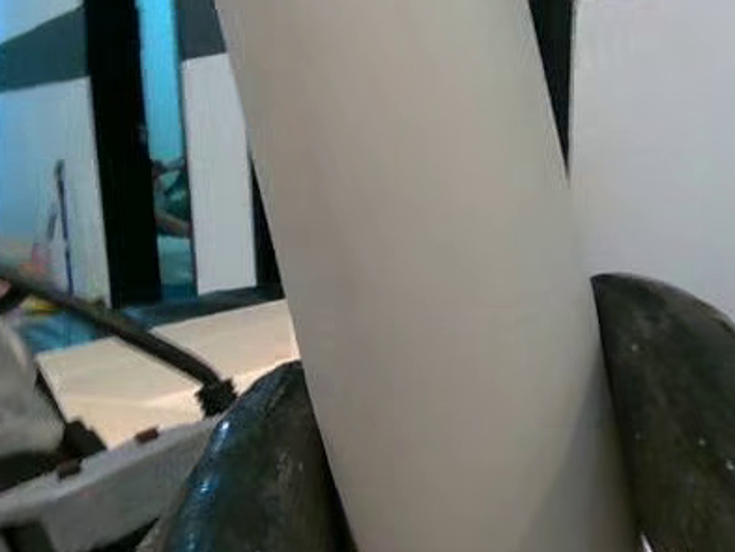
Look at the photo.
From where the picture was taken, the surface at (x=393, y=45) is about 6.8 centimeters away.
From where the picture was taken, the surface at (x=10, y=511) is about 15.0 centimeters away.
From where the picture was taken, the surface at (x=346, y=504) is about 7.7 centimeters away.
